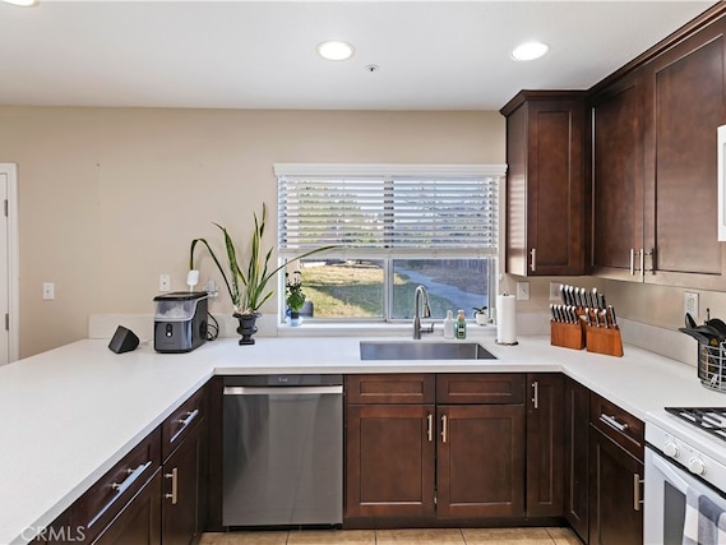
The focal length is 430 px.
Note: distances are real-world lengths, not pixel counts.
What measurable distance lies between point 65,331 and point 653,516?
3200 millimetres

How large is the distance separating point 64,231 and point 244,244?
1.14 meters

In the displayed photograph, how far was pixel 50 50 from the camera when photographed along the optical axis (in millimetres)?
1963

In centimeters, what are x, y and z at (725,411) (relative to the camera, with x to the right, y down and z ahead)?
(125, 48, 152)

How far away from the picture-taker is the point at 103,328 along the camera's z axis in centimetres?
277

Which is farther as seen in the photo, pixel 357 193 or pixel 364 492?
pixel 357 193

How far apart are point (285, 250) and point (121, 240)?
1.04 metres

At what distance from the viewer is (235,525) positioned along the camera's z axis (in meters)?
2.17

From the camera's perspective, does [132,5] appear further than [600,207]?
No

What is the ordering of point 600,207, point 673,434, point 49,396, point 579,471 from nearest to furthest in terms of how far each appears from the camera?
point 673,434 → point 49,396 → point 579,471 → point 600,207

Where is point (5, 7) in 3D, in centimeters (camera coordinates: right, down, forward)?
(-135, -100, 163)

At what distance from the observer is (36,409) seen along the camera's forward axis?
1525 mm

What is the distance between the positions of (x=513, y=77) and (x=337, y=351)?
1.74m

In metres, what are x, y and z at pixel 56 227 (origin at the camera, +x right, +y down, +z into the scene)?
(-1.95, -0.28, 2.75)

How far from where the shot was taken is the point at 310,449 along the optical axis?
7.08ft

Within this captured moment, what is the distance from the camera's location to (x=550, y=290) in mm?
2886

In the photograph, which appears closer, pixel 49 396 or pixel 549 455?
pixel 49 396

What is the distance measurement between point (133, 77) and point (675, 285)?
109 inches

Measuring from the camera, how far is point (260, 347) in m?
2.53

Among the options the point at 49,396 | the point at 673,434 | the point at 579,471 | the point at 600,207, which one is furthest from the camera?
the point at 600,207

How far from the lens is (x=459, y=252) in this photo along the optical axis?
2.91 meters

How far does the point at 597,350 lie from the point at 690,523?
1.19 metres

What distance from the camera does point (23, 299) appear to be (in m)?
2.74
